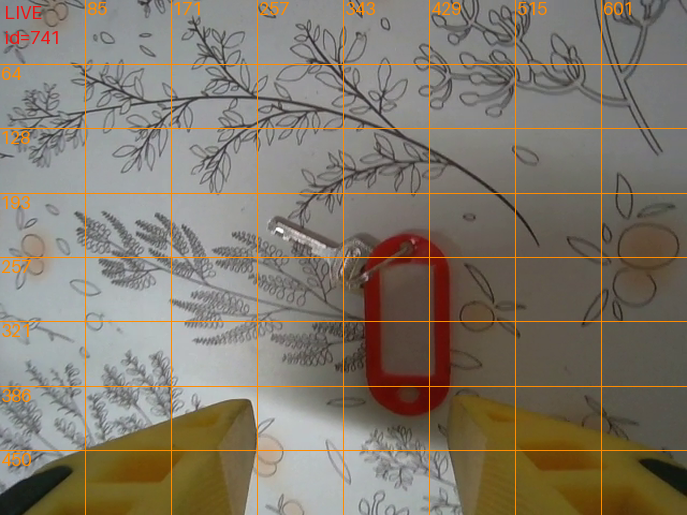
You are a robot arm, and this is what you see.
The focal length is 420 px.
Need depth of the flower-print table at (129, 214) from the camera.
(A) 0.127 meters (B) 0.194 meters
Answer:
A
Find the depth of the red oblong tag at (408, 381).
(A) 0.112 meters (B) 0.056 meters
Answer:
A
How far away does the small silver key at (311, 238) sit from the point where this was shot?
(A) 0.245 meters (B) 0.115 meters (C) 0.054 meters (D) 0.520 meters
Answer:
B
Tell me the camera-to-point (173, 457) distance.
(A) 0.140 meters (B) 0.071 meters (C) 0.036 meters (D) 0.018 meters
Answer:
B
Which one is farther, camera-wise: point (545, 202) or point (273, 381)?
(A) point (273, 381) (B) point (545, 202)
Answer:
A
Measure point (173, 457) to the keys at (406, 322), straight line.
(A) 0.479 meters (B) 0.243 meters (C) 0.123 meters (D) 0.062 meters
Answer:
D
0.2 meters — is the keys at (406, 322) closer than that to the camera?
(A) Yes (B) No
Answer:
A
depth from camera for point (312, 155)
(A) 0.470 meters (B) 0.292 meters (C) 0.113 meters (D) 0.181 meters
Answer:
C
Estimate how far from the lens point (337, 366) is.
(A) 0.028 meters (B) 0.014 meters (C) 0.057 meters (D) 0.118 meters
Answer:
D
